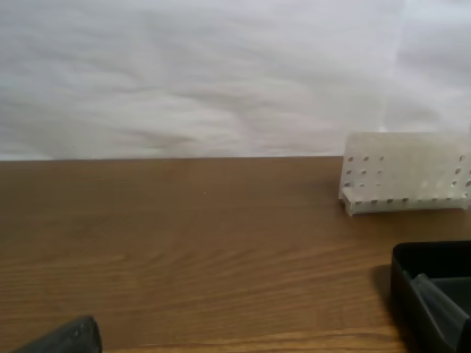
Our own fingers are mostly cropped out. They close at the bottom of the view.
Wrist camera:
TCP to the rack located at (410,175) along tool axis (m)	0.380
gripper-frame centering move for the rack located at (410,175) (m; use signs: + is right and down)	0.164, 0.104
